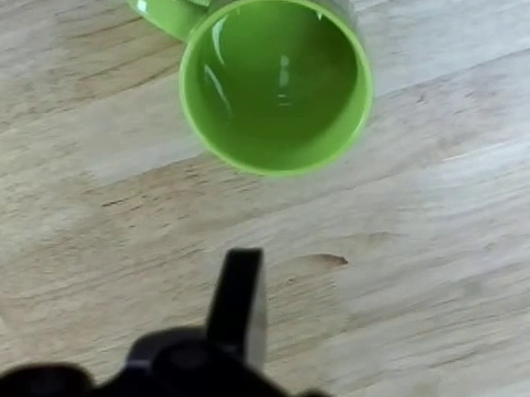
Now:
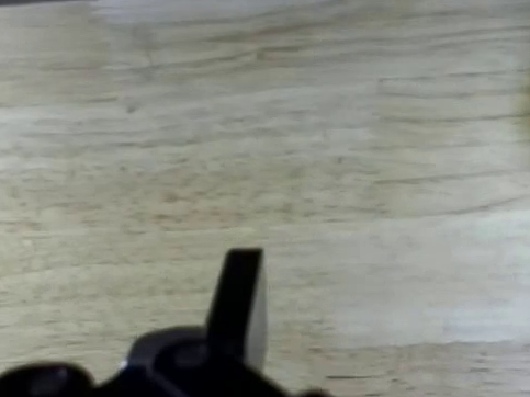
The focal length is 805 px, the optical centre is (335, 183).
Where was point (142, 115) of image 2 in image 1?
out of view
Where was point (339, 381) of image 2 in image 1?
[113, 206]
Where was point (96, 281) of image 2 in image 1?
out of view
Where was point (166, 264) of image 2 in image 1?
out of view
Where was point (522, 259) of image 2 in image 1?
hidden
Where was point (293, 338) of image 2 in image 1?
[70, 188]
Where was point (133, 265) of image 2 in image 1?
out of view
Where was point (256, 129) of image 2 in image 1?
out of view
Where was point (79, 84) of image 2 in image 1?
out of view
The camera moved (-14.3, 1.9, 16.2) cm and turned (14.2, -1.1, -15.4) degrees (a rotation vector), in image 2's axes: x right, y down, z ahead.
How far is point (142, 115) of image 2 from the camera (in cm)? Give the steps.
Match in image 1: out of view, so can't triangulate
Depth ≈ 29.4 cm
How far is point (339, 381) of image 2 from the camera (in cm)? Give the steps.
Match in image 1: (113, 206)
Lens distortion: small
Corrected for the turn = (113, 206) rotated by (-14.2, 1.1, 15.4) degrees = (98, 348)
Parallax in x = 98 − 339 = -241 px
Pixels from centre = 98 − 335 = -237 px
Depth = (focal length × move right − pixels from centre × move ahead) ÷ parallax = (805 × (-14.3) − (-237) × 16.2) ÷ (-241) = (-11511.5 − (-3839.4)) ÷ (-241) = -7672.1 ÷ (-241) = 31.8 cm
